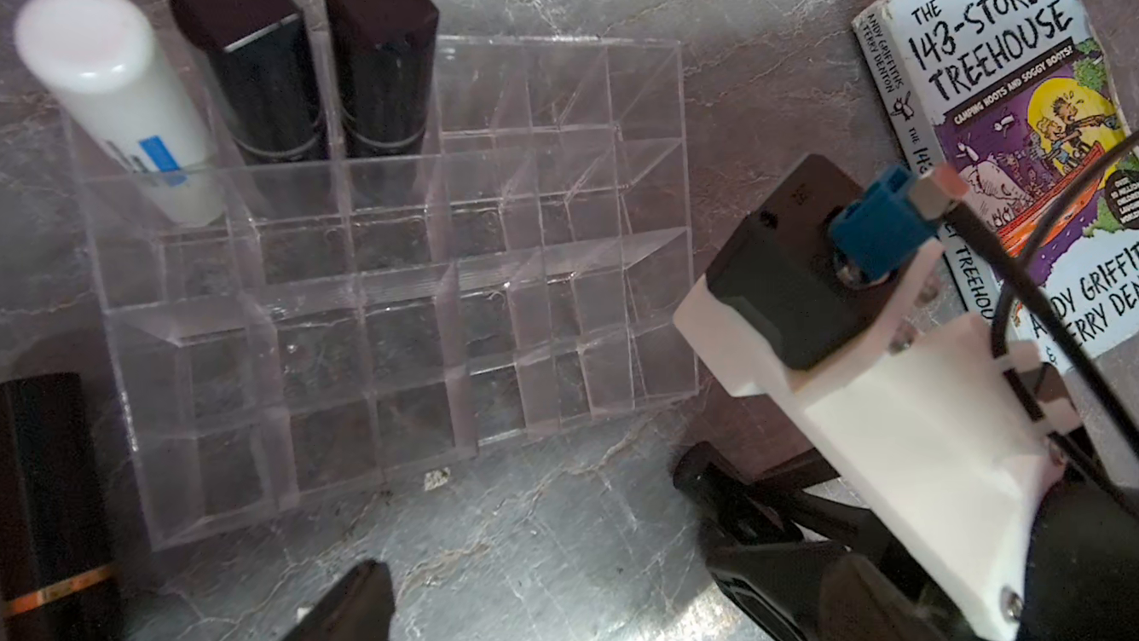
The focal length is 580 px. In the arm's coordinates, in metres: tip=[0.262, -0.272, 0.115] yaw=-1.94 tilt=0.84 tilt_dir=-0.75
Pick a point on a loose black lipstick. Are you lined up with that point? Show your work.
Loose black lipstick: pixel (47, 551)
Where the gripper would land if lowered straight down: (485, 517)
Error right in the picture ≈ -0.107 m
Error up in the picture ≈ -0.002 m
Picture right, in the arm's axes = (cos(yaw), sin(yaw)) = (cos(-1.94), sin(-1.94)) = (-0.361, -0.933)
Picture up, in the arm's axes = (-sin(yaw), cos(yaw)) = (0.933, -0.361)
Move = error right * picture right + error up * picture up = -0.107 * (-0.361, -0.933) + (-0.002) * (0.933, -0.361) = (0.037, 0.101) m
Goal = tip + move = (0.262, -0.272) + (0.037, 0.101) = (0.299, -0.171) m
Distance to move = sqrt(0.037^2 + 0.101^2) = 0.108 m
Lined up (within 0.02 m)? 0.108 >= 0.02, so no
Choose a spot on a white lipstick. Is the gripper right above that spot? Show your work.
White lipstick: pixel (114, 98)
Where the gripper would land if lowered straight down: (485, 517)
Error right in the picture ≈ -0.086 m
Error up in the picture ≈ 0.074 m
Picture right, in the arm's axes = (cos(yaw), sin(yaw)) = (cos(-1.94), sin(-1.94)) = (-0.361, -0.933)
Picture up, in the arm's axes = (-sin(yaw), cos(yaw)) = (0.933, -0.361)
Move = error right * picture right + error up * picture up = -0.086 * (-0.361, -0.933) + 0.074 * (0.933, -0.361) = (0.100, 0.054) m
Goal = tip + move = (0.262, -0.272) + (0.100, 0.054) = (0.362, -0.218) m
Distance to move = sqrt(0.100^2 + 0.054^2) = 0.114 m
Lined up (within 0.02 m)? 0.114 >= 0.02, so no
